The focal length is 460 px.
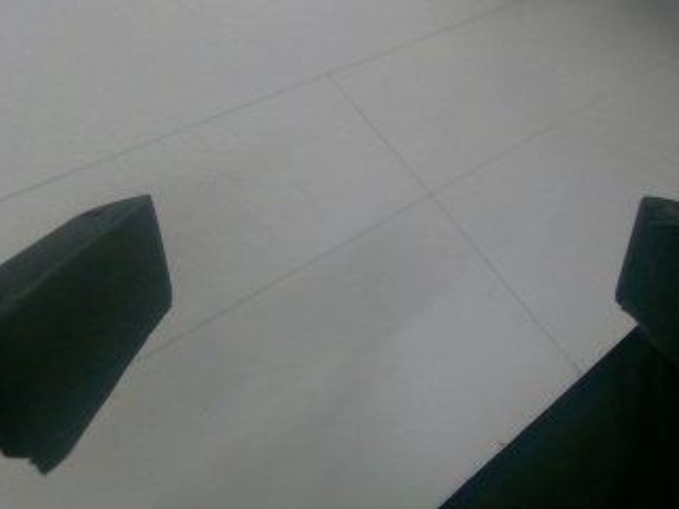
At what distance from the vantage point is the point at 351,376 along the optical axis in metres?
0.185

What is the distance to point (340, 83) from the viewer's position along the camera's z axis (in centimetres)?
25.6

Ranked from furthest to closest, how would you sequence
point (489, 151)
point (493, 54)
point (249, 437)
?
point (493, 54) > point (489, 151) > point (249, 437)

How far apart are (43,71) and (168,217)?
0.352 ft

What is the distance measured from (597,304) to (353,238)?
12.1cm

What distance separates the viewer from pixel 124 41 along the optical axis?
250mm

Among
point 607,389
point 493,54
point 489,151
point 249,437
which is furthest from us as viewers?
point 493,54

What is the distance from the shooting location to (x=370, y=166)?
233 millimetres

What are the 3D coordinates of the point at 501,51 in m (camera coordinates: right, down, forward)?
(0.103, -0.128, 0.285)

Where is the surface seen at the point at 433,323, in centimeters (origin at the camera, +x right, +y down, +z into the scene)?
(4.1, 3.0, 20.0)

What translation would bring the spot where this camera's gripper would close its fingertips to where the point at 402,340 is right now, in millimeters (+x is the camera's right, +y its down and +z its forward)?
(17, 41, 87)

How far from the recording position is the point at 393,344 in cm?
19.3

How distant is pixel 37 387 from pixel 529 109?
0.900ft

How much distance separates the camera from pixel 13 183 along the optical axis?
0.673 feet

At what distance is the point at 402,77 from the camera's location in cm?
26.4

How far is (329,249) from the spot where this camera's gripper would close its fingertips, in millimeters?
103

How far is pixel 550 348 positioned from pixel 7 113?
27.2 centimetres

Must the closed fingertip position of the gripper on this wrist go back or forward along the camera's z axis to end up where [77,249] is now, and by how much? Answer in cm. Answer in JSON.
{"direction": "back", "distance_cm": 3.9}

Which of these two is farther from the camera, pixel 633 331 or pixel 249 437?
pixel 633 331

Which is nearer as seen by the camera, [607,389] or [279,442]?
[279,442]

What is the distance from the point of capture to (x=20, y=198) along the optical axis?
202 mm

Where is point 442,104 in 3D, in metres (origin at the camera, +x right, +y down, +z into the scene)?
(0.059, -0.085, 0.258)

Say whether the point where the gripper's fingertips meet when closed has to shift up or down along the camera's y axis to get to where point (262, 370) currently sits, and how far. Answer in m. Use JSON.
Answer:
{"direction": "down", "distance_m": 0.050}

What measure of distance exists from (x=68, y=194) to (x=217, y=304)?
8.4 centimetres

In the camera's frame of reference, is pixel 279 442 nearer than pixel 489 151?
Yes

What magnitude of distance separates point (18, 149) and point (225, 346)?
13.3 cm

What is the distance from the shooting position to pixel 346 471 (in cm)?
16.9
